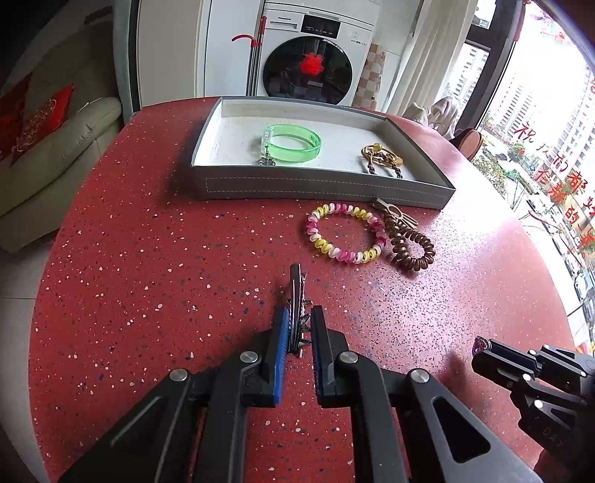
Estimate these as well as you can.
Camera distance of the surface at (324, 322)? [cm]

The depth is 10 cm.

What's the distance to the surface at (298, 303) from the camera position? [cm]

Around 14 cm.

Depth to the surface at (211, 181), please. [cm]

Approximately 18 cm.

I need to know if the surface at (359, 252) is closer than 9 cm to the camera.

No.

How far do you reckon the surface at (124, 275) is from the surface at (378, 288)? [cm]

Close to 20 cm.

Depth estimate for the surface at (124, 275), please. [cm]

14 cm.

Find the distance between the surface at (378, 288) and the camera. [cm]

About 17 cm.

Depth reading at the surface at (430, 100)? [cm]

I'd say 87 cm.

